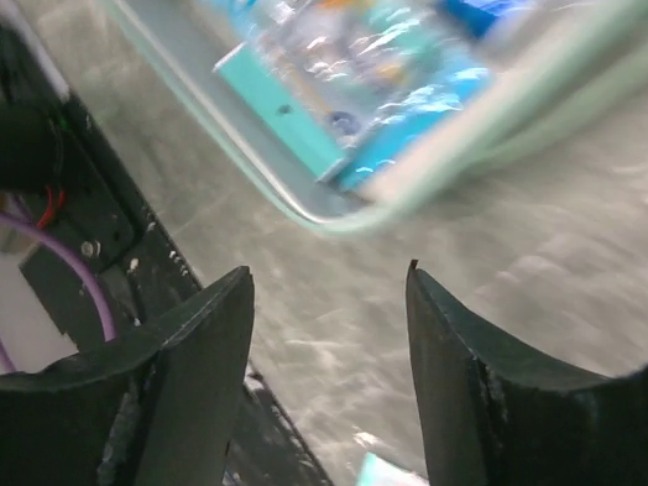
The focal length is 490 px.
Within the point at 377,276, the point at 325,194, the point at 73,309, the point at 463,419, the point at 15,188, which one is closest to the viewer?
the point at 463,419

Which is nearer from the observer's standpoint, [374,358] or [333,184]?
[333,184]

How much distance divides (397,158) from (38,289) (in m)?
0.30

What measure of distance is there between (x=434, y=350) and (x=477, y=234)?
182 millimetres

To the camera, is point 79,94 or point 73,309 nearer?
point 79,94

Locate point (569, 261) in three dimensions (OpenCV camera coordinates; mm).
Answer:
(131, 10, 253)

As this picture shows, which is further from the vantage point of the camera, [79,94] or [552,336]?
[79,94]

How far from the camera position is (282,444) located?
1.087 feet

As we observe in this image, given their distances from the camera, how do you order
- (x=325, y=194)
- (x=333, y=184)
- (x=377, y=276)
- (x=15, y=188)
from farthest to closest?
(x=15, y=188) → (x=377, y=276) → (x=333, y=184) → (x=325, y=194)

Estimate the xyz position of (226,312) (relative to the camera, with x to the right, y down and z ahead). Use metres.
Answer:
(-0.023, 0.016, 0.117)

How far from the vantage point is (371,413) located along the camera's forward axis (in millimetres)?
307

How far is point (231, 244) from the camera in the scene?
32.4cm

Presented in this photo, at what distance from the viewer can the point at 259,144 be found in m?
0.23

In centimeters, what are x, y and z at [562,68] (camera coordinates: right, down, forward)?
(8.8, -6.4, 17.2)

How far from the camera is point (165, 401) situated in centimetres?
8.1

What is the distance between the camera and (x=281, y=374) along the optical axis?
32.6 centimetres

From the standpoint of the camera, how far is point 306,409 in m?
0.32

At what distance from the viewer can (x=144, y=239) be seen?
34.6 cm

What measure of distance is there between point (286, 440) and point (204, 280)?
0.12 meters

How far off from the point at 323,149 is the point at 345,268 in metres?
0.08

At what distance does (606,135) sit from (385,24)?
4.98 inches

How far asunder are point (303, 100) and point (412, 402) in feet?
0.62

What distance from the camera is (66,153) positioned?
1.141 ft
